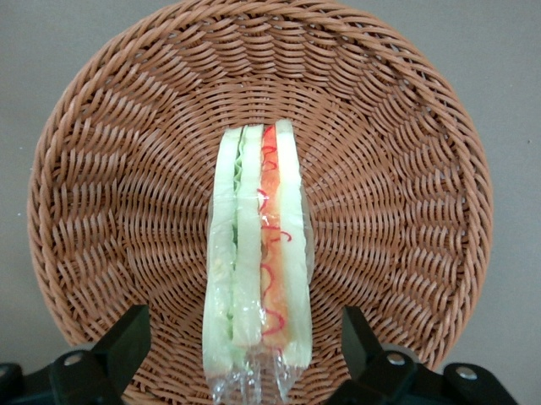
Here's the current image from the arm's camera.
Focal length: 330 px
Could you check if the basket @ (405, 126) is closer to the camera than 0.42 m? Write 1 for yes and 0 for no. -> 1
How far does the spot at (233, 122) lie from the point of view of this shot? -> 0.230 m
depth from camera for the spot at (40, 356) -> 0.282 m
Tell me how far into the scene the spot at (32, 126) sits, measured from the camera. -> 0.255 m
For this image, determine the depth of the spot at (360, 47). -> 0.191 m
Camera distance of the spot at (142, 63)? -> 0.201 m
Where along the depth axis is the spot at (166, 152), counting from the camera? -> 0.238 m
The spot at (360, 47) to the basket @ (405, 126), how far? -> 0.059 m
